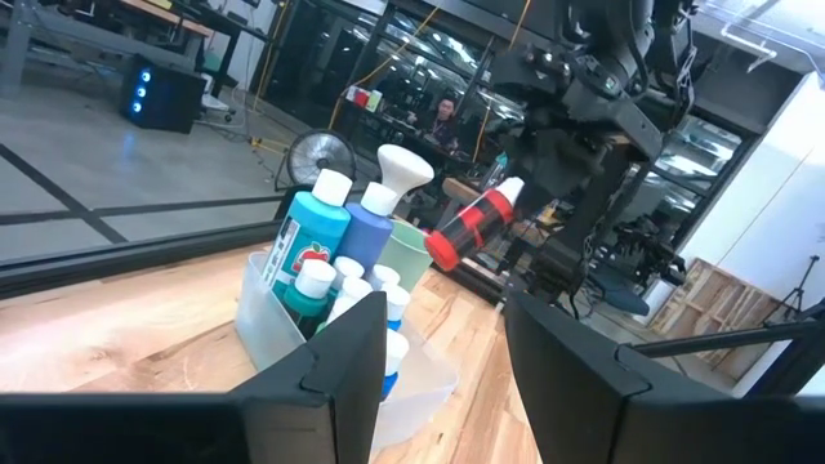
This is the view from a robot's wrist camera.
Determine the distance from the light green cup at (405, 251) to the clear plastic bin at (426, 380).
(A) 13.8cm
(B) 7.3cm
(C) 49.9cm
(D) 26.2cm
(A) 13.8cm

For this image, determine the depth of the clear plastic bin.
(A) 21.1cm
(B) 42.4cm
(B) 42.4cm

